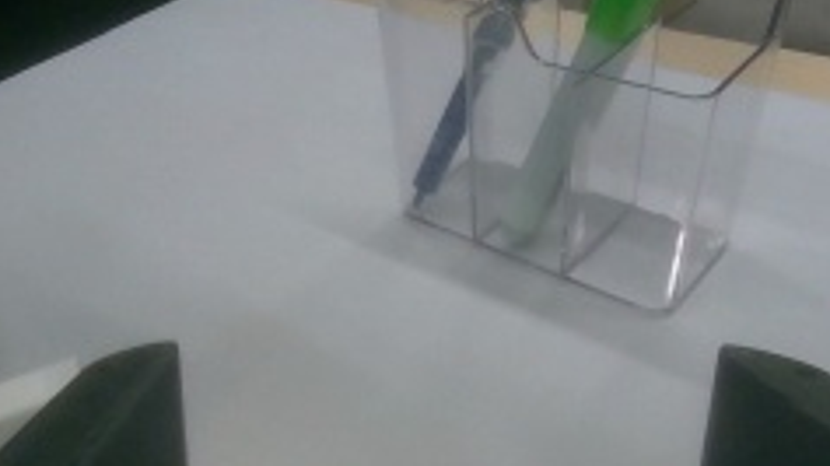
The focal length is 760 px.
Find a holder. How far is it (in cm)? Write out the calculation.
Position in the image: (593, 190)
Edges: (385, 55), (748, 149)
Apparent span = sqrt((748 - 385)^2 + (149 - 55)^2) = 375 px
Physical span: about 13.3 cm
Distance from the camera = focal length * physical span / apparent span = 760 * 13.3 / 375 = 27.0 cm
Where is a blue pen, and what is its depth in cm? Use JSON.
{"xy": [495, 29], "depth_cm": 24.8}
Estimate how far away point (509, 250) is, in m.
0.31
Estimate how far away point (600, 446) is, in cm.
23.9
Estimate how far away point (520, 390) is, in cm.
25.9
